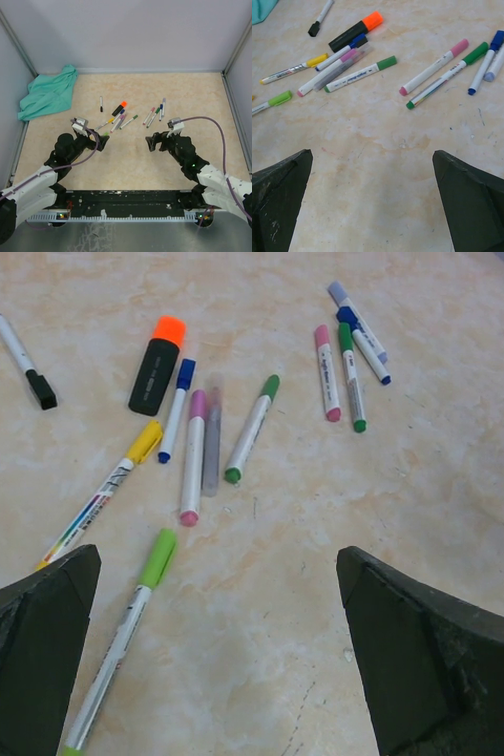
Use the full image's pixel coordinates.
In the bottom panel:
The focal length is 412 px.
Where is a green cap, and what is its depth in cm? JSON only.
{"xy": [269, 384], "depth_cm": 36.5}
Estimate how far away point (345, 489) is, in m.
0.338
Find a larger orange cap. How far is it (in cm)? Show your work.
Pixel: (170, 329)
Edges: (156, 325), (185, 336)
Apparent size = sqrt((185 - 156)**2 + (336 - 325)**2) = 31 px
Actual size ~ 2.6 cm
Distance = focal length * actual size / apparent size = 412 * 2.6 / 31 = 34.6 cm
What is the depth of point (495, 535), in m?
0.351
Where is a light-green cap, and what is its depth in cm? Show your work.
Pixel: (160, 557)
Edges: (147, 588), (172, 530)
Apparent size = sqrt((172 - 147)**2 + (588 - 530)**2) = 63 px
Actual size ~ 4.1 cm
Distance = focal length * actual size / apparent size = 412 * 4.1 / 63 = 26.8 cm
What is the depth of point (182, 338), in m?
0.370
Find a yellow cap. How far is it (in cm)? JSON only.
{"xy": [145, 441], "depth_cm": 30.6}
